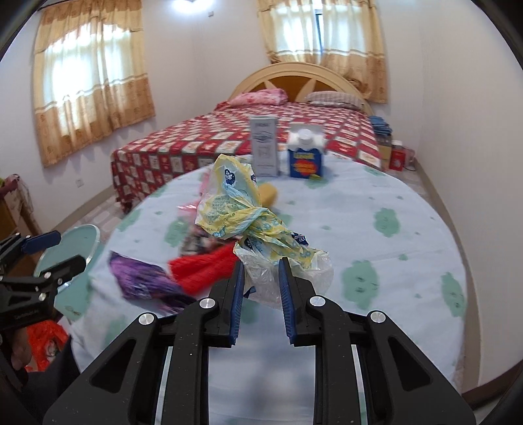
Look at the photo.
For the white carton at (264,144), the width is 5.4 centimeters.
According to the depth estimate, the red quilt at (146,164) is 99.6 centimeters from the camera.
